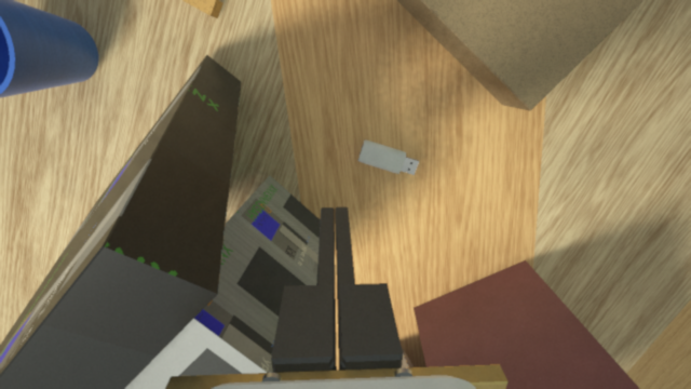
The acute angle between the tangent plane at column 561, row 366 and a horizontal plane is 90°.
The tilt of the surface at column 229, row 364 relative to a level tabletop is 0°.
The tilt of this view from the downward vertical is 19°.
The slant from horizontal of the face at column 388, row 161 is 2°.
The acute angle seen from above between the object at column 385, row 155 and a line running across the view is 17°.
